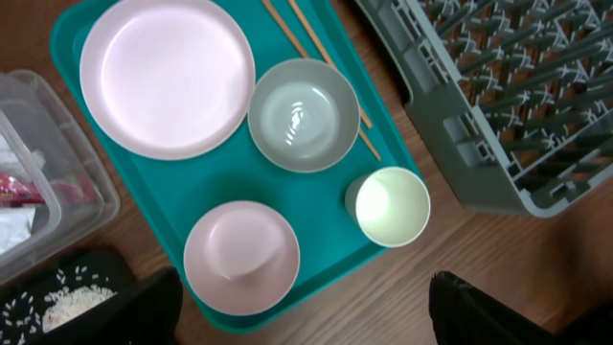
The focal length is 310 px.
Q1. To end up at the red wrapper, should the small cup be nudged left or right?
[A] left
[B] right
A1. A

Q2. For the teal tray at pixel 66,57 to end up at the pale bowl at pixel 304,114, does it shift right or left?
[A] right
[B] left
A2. A

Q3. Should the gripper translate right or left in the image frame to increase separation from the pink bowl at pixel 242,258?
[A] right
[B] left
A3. A

